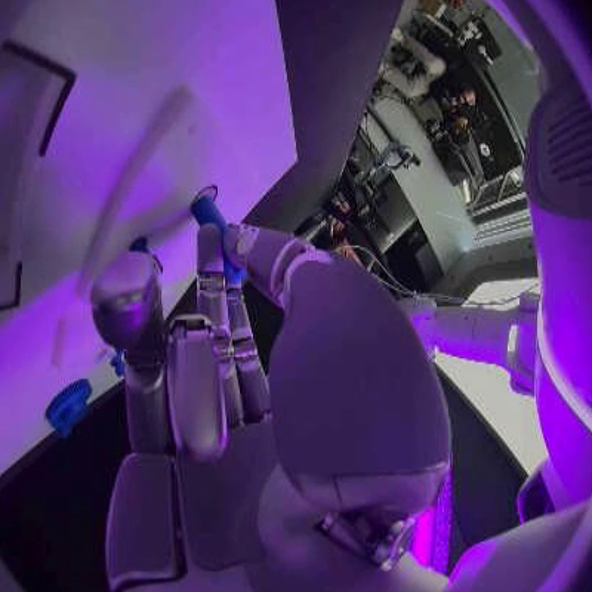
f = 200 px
Distance of point (144, 170) from the lens?
From the viewpoint of this photo, point (144, 170) is 66 mm away.
Say how far point (440, 259) is from point (144, 170).
Between point (440, 259) and point (144, 170), the distance is 3371 mm.
How long would a straight line from point (394, 113) to point (290, 199) be?
Going straight from point (394, 113) to point (290, 199) covers 2860 mm.
which one is more distant point (348, 113) or point (452, 224)
Measured from the camera, the farther of point (348, 113) and point (452, 224) is point (452, 224).
